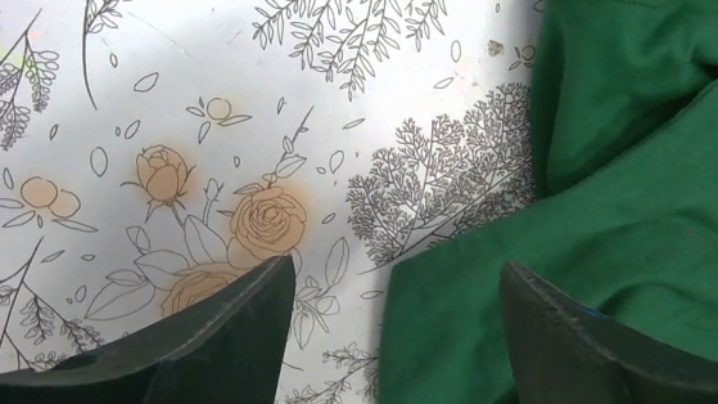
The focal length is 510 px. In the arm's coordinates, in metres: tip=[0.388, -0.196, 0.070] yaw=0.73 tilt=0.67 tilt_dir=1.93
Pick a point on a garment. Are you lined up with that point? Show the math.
Garment: at (673, 220)
Spot straight below the gripper: (362, 224)
Error right in the image ≈ 0.104 m
Error up in the image ≈ 0.006 m
Image right, in the arm's axes = (cos(yaw), sin(yaw)) = (cos(0.73), sin(0.73)) = (0.745, 0.667)
Image up, in the arm's axes = (-sin(yaw), cos(yaw)) = (-0.667, 0.745)
Move = error right × image right + error up × image up = 0.104 × (0.745, 0.667) + 0.006 × (-0.667, 0.745) = (0.073, 0.074) m
New position = tip + move = (0.388, -0.196) + (0.073, 0.074) = (0.461, -0.122) m
Length of the move = √(0.073² + 0.074²) = 0.104 m
Lined up (within 0.02 m)? 0.104 ≥ 0.02, so no
